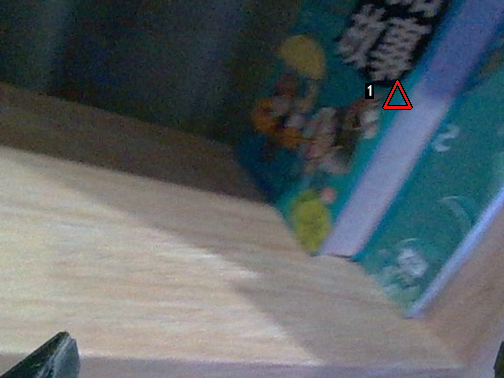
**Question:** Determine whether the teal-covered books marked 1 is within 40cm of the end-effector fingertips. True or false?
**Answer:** True

